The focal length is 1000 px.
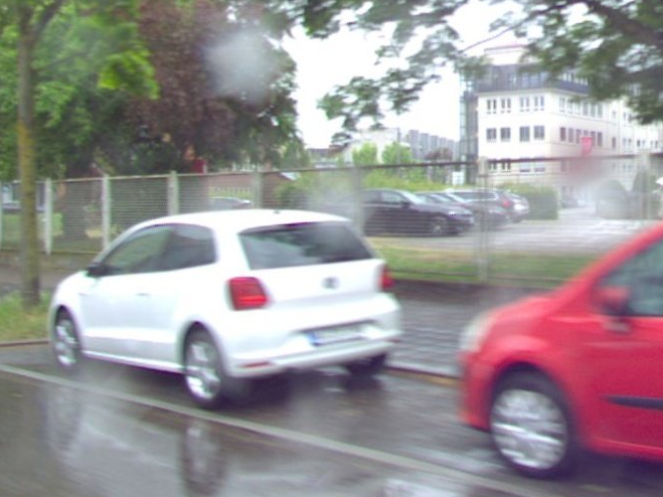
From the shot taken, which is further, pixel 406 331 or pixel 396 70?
pixel 396 70

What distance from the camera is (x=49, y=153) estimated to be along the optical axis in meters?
22.8

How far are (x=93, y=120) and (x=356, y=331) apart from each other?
1839 cm

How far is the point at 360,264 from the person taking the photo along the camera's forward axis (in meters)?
8.05

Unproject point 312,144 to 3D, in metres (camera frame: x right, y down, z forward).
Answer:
(-0.41, -2.49, 24.84)

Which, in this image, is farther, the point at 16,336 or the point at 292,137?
the point at 292,137

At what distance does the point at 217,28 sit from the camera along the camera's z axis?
71.6ft

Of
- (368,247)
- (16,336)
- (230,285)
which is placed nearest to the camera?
(230,285)

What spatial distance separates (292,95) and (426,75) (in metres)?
9.45

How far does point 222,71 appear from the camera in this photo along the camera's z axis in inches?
966

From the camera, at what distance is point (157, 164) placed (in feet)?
76.5

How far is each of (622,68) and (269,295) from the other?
1148 cm

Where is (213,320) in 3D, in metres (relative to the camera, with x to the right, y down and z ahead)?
(-0.83, 0.50, 7.66)

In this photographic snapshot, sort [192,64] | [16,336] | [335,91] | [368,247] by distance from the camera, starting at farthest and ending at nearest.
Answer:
1. [192,64]
2. [335,91]
3. [16,336]
4. [368,247]

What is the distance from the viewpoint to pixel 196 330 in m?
7.85

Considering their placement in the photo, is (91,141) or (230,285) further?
(91,141)

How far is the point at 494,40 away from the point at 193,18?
9.17m

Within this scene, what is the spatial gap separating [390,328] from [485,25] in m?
8.44

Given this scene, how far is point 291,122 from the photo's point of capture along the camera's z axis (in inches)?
964

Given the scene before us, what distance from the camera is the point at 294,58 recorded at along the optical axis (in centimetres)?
2529

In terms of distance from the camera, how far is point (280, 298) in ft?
25.0

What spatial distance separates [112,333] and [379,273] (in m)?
2.40

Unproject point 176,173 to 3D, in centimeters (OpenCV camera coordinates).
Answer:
(-334, -165, 2323)
